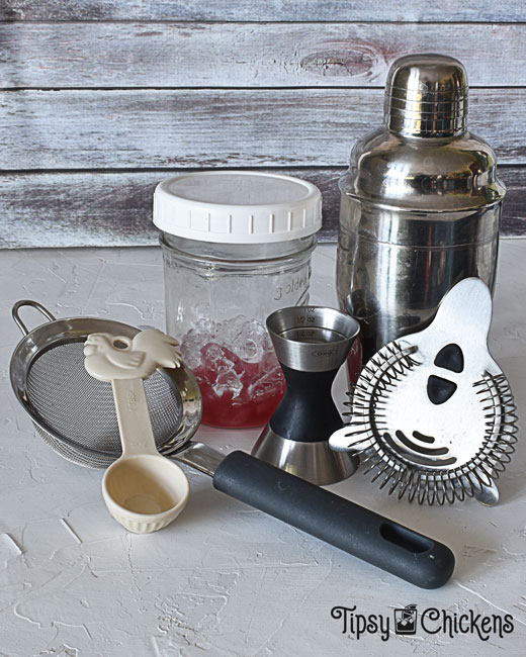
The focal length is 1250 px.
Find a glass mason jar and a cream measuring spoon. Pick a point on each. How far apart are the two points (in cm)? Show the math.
Glass mason jar: at (235, 283), depth: about 68.4 cm
Cream measuring spoon: at (141, 462), depth: about 62.2 cm
Gap across the image: about 10.2 cm
Depth gap = 68.4 - 62.2 = 6.2 cm
Distance = sqrt(gap across the image^2 + depth gap^2) = sqrt(10.2^2 + 6.2^2) = 11.9 cm
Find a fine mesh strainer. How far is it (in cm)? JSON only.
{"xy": [174, 425], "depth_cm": 66.5}
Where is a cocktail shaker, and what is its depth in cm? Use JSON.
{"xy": [416, 203], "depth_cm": 63.1}
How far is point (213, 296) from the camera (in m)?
0.692
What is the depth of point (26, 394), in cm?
64.7
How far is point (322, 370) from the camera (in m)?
0.623
